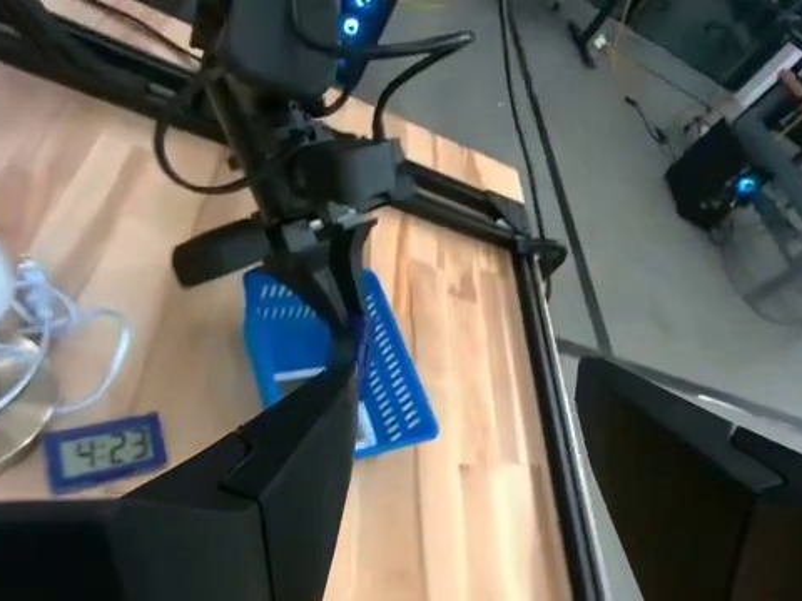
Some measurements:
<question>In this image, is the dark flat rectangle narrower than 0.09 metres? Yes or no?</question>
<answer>yes</answer>
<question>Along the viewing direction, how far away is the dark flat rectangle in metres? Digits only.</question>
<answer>0.327</answer>
